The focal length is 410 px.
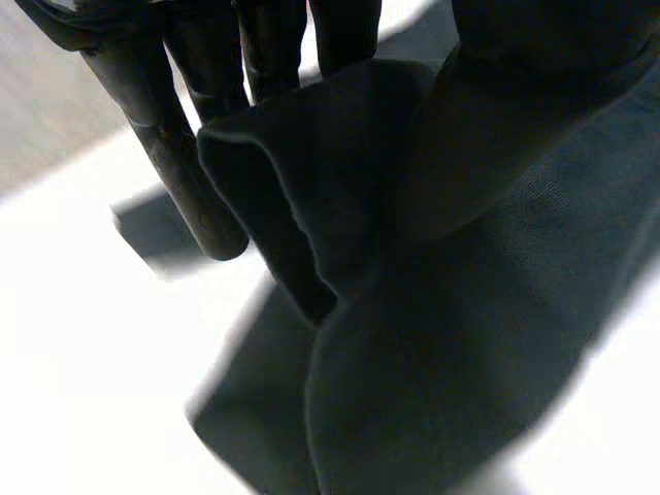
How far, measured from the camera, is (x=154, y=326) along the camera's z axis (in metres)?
0.390

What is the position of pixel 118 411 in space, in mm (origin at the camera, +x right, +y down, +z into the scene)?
(-182, 138, 342)

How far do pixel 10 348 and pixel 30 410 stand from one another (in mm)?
85

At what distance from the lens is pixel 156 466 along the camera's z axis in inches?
12.11

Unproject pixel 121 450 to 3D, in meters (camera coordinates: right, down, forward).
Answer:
(-0.168, 0.160, 0.321)

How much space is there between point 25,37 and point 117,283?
43.3 centimetres

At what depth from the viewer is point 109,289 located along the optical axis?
0.432 meters

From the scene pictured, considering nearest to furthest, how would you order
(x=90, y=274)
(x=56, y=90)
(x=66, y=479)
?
1. (x=66, y=479)
2. (x=90, y=274)
3. (x=56, y=90)

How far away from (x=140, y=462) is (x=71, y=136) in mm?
576

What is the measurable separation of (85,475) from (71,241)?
286 mm

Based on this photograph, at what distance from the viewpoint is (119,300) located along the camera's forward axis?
420 mm

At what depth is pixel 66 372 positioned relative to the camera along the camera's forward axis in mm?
375

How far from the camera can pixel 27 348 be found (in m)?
0.400

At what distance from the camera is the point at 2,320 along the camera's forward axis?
428 mm

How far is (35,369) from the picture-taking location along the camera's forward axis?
38.3 cm

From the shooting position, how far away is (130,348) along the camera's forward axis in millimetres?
380

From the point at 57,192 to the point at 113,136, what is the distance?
0.508 ft

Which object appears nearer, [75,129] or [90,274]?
[90,274]

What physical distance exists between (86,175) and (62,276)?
21.3 cm

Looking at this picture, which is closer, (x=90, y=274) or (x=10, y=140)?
(x=90, y=274)

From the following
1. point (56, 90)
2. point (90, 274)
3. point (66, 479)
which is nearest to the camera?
point (66, 479)

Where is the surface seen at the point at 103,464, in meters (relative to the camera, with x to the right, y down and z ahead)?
(-0.179, 0.168, 0.315)

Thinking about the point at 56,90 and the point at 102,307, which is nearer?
the point at 102,307
